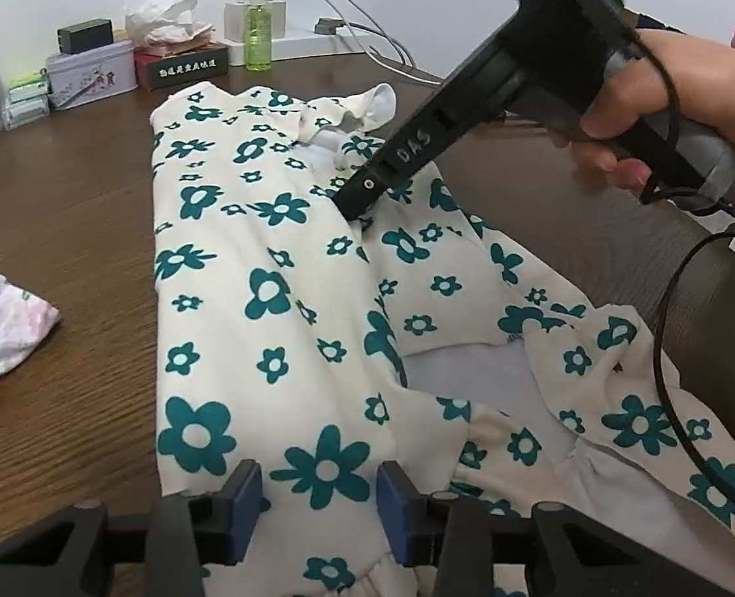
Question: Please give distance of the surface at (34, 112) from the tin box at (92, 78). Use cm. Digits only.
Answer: 8

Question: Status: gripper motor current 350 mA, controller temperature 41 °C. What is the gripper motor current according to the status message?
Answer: 350 mA

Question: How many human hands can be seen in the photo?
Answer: One

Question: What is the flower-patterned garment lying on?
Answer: The flower-patterned garment is lying on a brown table.

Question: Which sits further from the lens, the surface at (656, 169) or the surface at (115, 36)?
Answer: surface at (115, 36)

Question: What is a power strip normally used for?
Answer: Plugging in several electrical devices

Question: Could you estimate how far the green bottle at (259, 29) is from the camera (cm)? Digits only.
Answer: 53

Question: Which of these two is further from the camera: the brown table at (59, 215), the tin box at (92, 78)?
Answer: tin box

